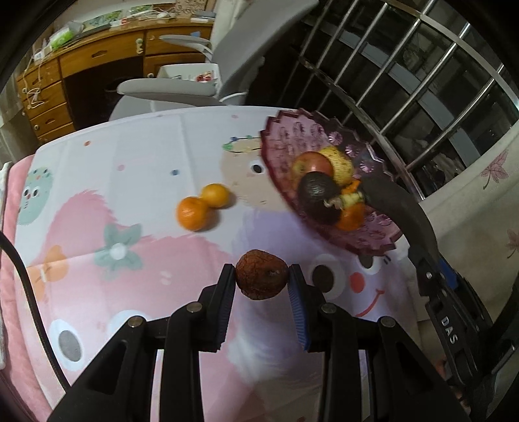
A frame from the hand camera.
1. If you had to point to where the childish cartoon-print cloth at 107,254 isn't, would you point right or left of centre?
Right
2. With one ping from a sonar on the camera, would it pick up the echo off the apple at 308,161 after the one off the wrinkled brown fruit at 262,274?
Yes
